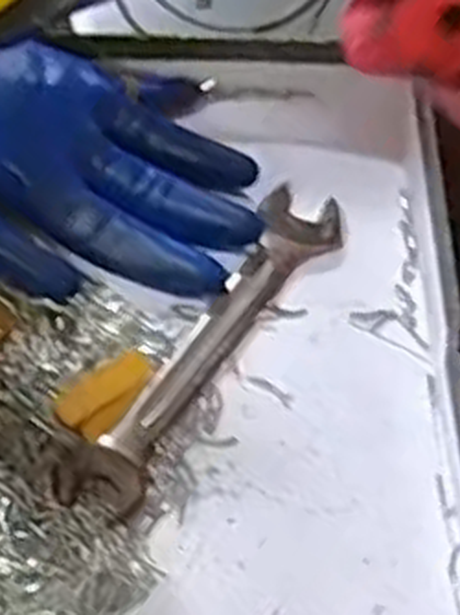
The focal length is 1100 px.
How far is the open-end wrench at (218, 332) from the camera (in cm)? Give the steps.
Opposite edges: (332, 198), (96, 501)
Physical span across the view ≈ 16.1 cm
Span in the image = √((332 - 96)² + (501 - 198)²) = 384 px
Depth = focal length × physical span / span in the image = 1100 × 16.1 / 384 = 46.1 cm
